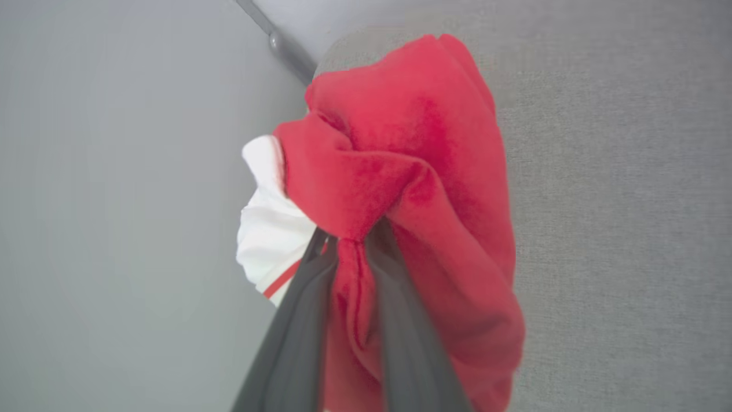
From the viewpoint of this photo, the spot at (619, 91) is 25 centimetres away.
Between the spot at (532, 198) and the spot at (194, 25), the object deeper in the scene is the spot at (194, 25).
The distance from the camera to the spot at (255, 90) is 49 centimetres.
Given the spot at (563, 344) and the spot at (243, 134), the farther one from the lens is the spot at (243, 134).
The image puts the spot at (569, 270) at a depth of 24 centimetres.
